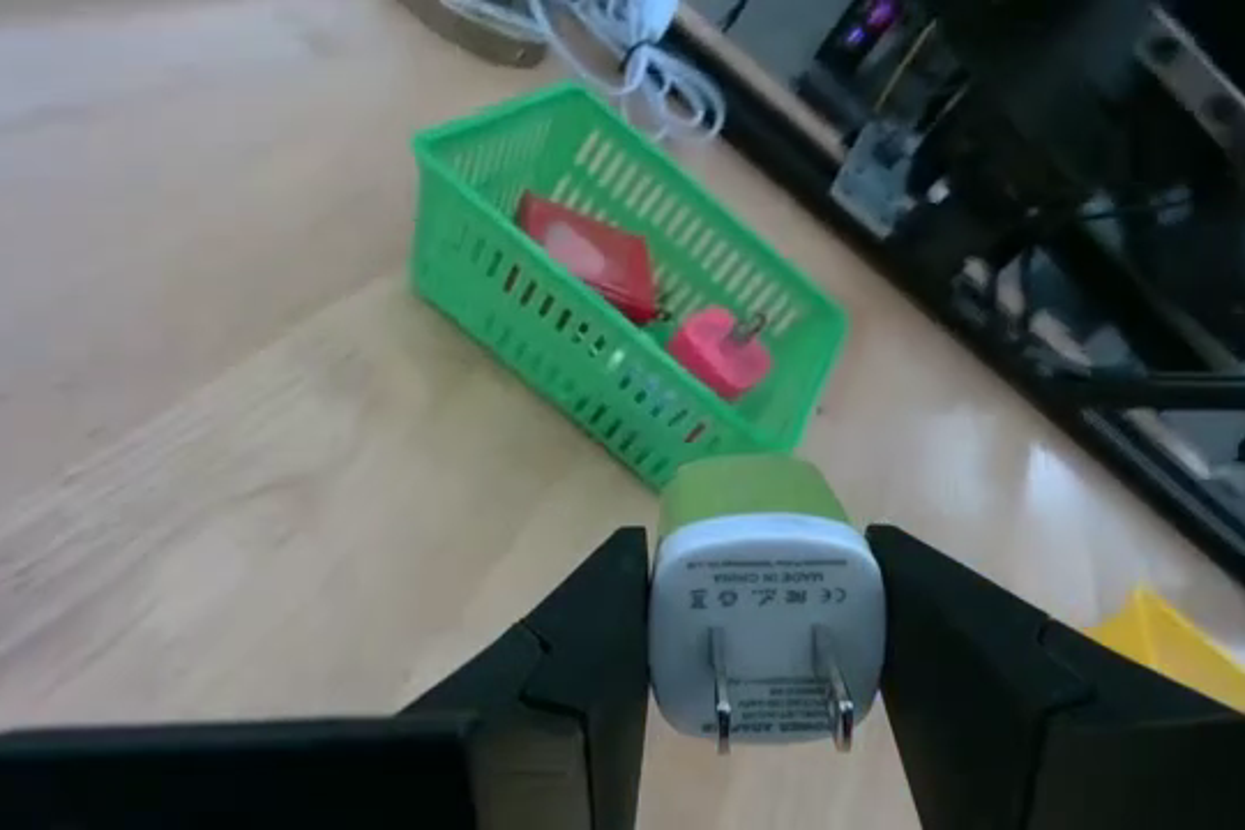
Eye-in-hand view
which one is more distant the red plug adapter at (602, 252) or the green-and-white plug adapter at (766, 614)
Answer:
red plug adapter
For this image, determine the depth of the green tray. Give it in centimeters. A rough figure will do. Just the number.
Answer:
31
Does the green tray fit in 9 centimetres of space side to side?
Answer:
no
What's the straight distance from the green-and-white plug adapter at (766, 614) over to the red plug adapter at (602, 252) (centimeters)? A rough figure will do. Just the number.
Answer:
23
